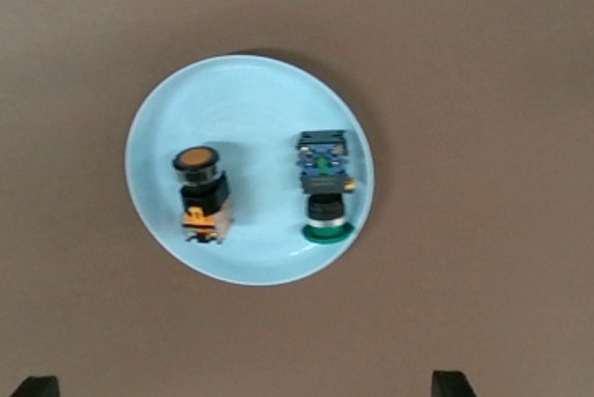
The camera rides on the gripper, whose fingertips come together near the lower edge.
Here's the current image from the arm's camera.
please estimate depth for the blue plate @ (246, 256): ~50.3 cm
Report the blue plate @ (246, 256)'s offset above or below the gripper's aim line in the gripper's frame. Down 5.4 cm
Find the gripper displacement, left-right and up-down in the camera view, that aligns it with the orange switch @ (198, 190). Left 5.7 cm, up 0.6 cm
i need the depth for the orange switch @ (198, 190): ~45.5 cm
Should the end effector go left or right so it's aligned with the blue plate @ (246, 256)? Left
